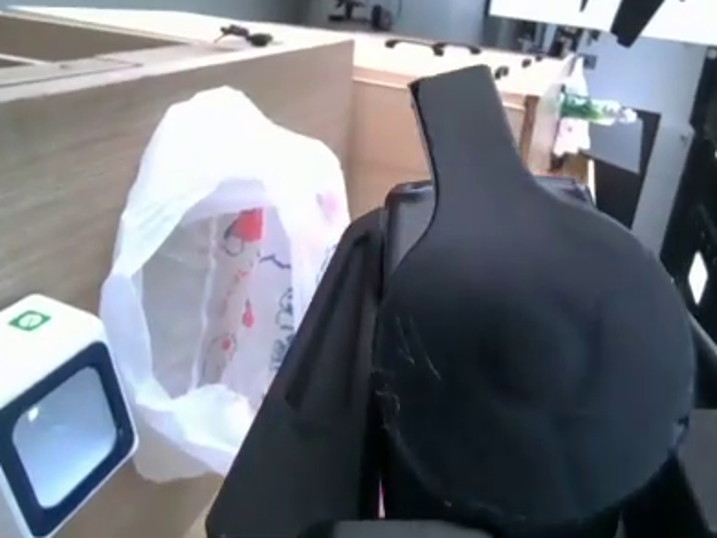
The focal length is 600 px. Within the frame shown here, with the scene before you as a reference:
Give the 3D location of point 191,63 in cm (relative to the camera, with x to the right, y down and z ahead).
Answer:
(-13.4, -16.8, 50.4)

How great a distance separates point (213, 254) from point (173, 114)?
17.5 centimetres

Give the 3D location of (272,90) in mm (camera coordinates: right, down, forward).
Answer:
(-85, -182, 625)

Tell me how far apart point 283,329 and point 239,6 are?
154.1cm

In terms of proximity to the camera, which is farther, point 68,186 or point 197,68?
point 197,68

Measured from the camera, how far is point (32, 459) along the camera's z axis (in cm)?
35.1

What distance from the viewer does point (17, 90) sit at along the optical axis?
1.183 ft

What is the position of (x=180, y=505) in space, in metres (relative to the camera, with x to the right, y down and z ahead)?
(-0.180, 0.243, 0.642)

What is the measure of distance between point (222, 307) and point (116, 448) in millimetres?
230

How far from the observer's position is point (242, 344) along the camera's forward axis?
0.627 metres

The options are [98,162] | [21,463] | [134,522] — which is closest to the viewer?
[21,463]

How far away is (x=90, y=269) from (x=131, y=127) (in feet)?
0.337

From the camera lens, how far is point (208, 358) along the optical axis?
2.036 ft

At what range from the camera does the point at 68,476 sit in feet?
1.231

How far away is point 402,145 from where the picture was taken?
2.904ft

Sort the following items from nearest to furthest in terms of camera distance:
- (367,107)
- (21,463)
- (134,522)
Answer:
(21,463)
(134,522)
(367,107)

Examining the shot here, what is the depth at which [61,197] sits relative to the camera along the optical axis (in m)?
0.400

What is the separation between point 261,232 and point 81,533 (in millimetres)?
294

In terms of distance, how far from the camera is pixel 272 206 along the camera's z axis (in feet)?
1.781

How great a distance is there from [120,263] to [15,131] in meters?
0.096

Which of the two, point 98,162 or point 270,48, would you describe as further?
point 270,48

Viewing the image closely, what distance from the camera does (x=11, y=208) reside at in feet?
1.206
